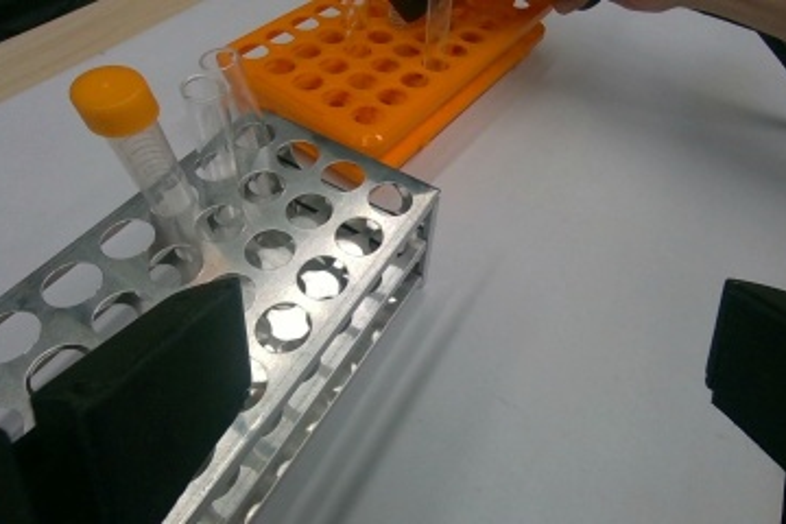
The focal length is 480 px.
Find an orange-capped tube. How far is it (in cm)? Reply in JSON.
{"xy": [114, 101], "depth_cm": 13.9}
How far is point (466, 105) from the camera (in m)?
0.334
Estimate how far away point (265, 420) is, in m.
0.144
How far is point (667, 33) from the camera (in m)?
0.447
